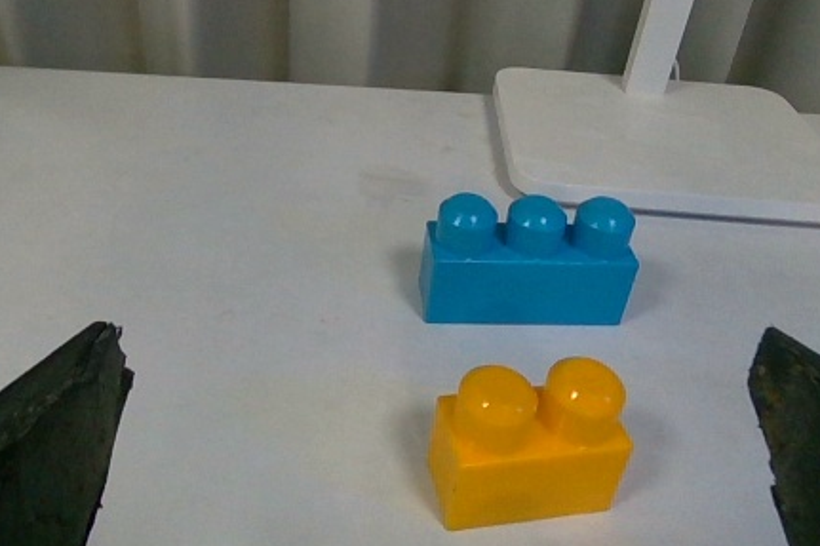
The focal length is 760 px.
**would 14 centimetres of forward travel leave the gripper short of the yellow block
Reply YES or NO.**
NO

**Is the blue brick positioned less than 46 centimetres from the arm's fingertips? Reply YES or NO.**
YES

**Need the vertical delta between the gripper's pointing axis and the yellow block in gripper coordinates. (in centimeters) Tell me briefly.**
Move 13.3 centimetres down.

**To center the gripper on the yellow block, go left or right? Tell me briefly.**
Right, as far as I can tell.

